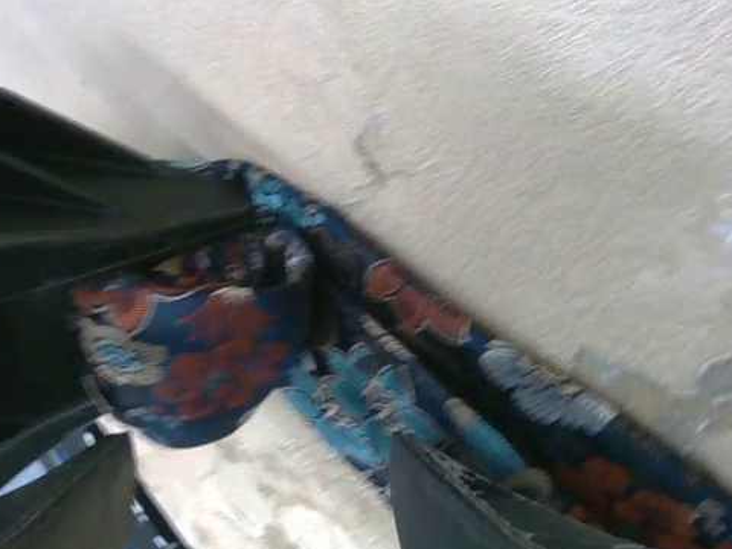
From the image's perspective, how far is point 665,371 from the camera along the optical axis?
0.416 ft

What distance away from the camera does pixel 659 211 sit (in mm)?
117

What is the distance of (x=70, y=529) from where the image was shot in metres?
0.085

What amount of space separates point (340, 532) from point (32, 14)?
0.741ft

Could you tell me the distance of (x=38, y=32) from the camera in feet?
0.802

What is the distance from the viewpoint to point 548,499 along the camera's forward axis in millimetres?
143

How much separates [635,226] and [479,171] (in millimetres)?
31

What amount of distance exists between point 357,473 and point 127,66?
150 mm

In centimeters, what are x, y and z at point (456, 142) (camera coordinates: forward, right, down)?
(13.8, 1.8, -2.7)

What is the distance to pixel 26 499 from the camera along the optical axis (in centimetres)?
8.9

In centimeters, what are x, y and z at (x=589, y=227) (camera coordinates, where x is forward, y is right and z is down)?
(12.6, 4.0, -0.8)

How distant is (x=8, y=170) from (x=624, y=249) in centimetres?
13.5

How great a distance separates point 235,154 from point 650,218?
0.112m

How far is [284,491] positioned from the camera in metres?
0.240

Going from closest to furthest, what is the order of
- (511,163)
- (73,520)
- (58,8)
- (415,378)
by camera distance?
(73,520) → (511,163) → (415,378) → (58,8)

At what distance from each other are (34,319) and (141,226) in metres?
0.043

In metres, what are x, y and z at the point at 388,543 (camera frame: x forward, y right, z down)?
(0.207, 0.006, 0.083)

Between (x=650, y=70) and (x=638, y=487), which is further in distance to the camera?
(x=638, y=487)

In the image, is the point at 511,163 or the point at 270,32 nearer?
the point at 511,163

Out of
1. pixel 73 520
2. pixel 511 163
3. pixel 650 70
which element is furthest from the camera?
pixel 511 163

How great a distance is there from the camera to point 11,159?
15.0 cm

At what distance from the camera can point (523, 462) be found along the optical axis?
0.146m

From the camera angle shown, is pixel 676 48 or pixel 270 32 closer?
pixel 676 48
